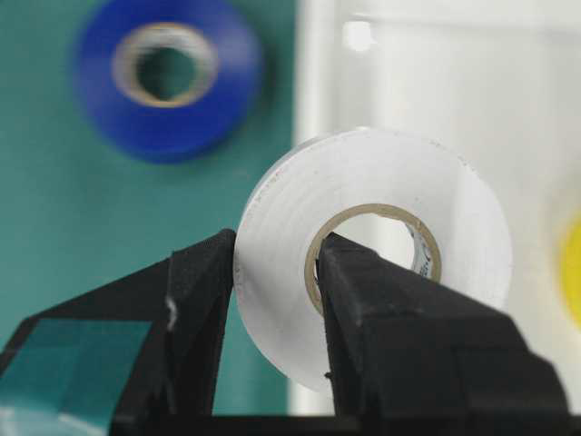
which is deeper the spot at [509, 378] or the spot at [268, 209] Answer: The spot at [268, 209].
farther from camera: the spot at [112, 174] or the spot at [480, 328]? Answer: The spot at [112, 174].
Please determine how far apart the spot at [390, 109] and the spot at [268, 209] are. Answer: 14.2 centimetres.
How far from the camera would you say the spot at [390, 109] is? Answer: 27.2 centimetres.
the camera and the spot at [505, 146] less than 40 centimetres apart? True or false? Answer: True.
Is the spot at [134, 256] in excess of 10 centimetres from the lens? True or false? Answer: True.
